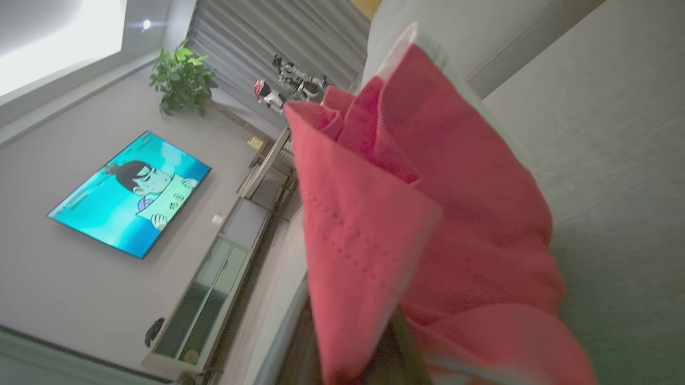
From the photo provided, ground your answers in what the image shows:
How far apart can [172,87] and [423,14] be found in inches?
123.58

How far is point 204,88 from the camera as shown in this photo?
3.086 meters

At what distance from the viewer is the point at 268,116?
3.962m

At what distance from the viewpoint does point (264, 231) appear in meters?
2.644

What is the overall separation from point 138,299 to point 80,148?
1.490 m

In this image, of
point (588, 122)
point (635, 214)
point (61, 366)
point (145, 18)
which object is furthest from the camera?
point (145, 18)

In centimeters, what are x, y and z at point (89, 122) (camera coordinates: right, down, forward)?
(-243.3, -87.9, 242.6)

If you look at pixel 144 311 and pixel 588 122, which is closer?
pixel 588 122

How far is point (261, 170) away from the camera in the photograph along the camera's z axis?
2250mm

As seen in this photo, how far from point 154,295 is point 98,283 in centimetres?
38.2

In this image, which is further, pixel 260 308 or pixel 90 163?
pixel 90 163

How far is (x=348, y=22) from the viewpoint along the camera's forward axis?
3.090 metres

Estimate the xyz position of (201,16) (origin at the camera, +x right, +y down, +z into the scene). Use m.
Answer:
(-1.791, -2.501, 3.241)

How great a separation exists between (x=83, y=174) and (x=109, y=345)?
1460mm

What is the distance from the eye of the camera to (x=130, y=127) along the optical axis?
2.644 meters

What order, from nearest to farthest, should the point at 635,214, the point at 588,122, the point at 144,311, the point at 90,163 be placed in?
the point at 635,214 < the point at 588,122 < the point at 144,311 < the point at 90,163

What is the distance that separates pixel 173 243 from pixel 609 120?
9.127 ft

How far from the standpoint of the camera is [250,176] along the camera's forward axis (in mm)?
2879

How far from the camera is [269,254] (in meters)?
2.441

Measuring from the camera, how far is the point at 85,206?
2.051 m

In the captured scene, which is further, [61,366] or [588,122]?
[61,366]

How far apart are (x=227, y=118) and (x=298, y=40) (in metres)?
1.362

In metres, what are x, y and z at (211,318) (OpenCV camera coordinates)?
(-1.001, 0.800, 1.983)
